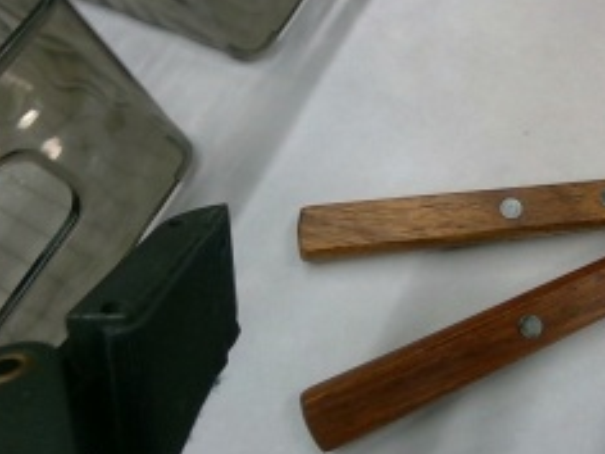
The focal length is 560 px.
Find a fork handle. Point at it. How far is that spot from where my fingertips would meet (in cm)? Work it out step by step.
Where the fingertips would meet: pixel (429, 234), depth ≈ 11.4 cm
Fork handle: pixel (447, 219), depth ≈ 15.7 cm
Forward = object depth - fingertip depth = 15.7 - 11.4 = 4.3 cm
Right of the fingertips ≈ 0.9 cm
Down from the fingertips ≈ -0.1 cm
Distance = √(forward² + right² + down²) = √(4.3² + 0.9² + (-0.1)²) = 4.4 cm
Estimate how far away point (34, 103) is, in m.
0.124
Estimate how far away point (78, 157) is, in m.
0.141
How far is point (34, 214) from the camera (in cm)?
13.5
